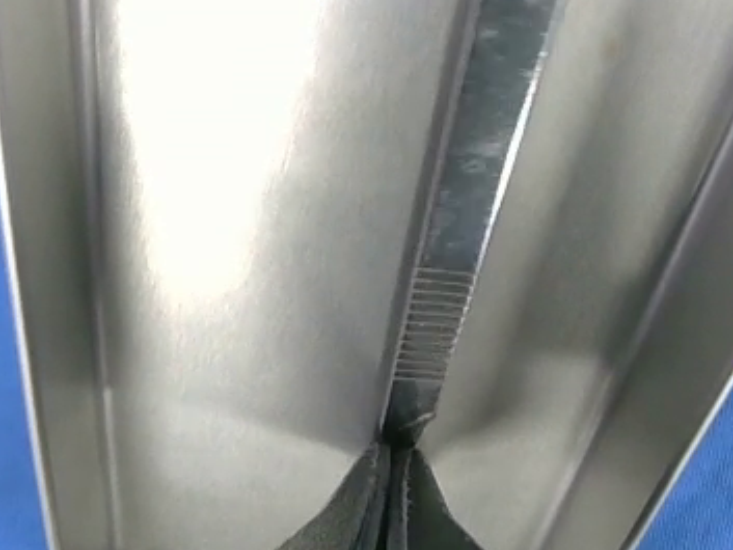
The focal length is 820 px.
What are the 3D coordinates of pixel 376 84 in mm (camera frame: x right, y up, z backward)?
(2, 25, -112)

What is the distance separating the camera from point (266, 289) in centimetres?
13.2

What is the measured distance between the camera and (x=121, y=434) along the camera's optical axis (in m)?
0.151

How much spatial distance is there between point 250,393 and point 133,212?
0.038 metres

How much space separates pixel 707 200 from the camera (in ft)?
0.388

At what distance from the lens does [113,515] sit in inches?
6.40

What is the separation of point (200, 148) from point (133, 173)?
1.1 centimetres

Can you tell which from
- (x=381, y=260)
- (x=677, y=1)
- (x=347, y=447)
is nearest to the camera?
(x=677, y=1)

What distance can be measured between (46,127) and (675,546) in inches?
5.44

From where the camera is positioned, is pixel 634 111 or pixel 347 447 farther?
pixel 347 447

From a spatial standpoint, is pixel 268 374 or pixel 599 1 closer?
pixel 599 1

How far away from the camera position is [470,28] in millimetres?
107

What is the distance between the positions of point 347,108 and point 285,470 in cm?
7.2

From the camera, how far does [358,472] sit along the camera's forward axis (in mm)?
125

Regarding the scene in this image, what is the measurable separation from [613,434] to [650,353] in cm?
1.9

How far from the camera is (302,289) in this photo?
5.18 inches

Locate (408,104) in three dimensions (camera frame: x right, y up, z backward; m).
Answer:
(0.006, 0.023, -0.114)

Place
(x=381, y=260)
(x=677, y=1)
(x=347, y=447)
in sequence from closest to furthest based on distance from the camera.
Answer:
(x=677, y=1)
(x=381, y=260)
(x=347, y=447)

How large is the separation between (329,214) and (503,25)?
1.45 inches

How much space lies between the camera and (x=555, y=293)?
130mm

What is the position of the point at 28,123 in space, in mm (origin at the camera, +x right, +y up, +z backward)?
(-42, 19, -108)

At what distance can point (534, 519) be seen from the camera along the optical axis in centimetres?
16.0

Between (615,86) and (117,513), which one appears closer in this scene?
(615,86)
